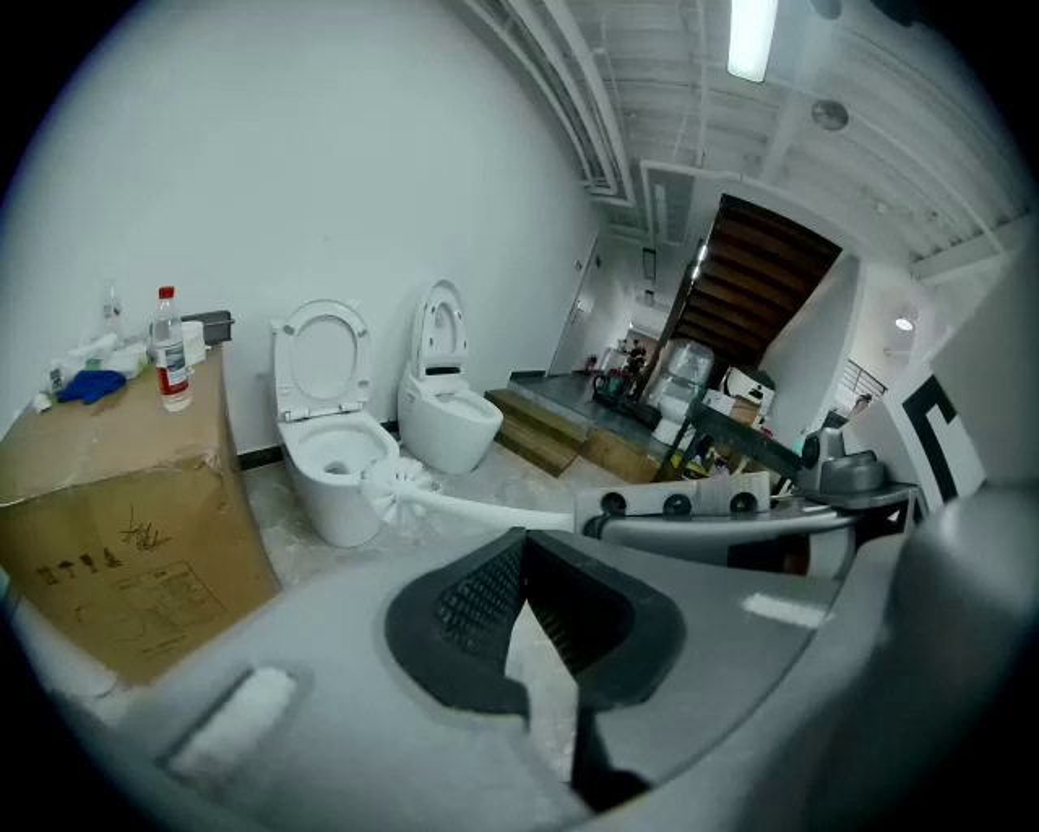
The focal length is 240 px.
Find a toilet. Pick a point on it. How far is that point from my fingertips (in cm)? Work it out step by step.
Where the fingertips would meet: at (538, 525), depth ≈ 11.0 cm
Toilet: at (448, 426), depth ≈ 122.2 cm
Ahead = object depth - fingertip depth = 122.2 - 11.0 = 111.2 cm
Right of the fingertips ≈ -37.8 cm
Down from the fingertips ≈ 1.8 cm
Straight-line distance = √(ahead² + right² + down²) = √(111.2² + (-37.8)² + 1.8²) = 117.5 cm
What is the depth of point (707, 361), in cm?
232.3
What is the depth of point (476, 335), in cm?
184.1
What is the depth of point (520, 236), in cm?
168.7
